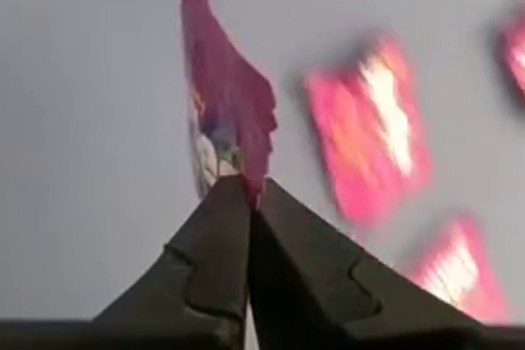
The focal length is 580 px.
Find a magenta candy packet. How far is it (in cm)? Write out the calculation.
Pixel: (361, 99)
Opposite edges: (356, 68), (391, 208)
Size in pixels = √((391 − 356)² + (208 − 68)²) = 144 px
Actual size ≈ 7.8 cm
Distance from the camera = focal length × actual size / size in pixels = 580 × 7.8 / 144 = 31.4 cm
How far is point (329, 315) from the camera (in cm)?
6.1
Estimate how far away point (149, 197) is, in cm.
24.2
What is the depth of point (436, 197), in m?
0.33
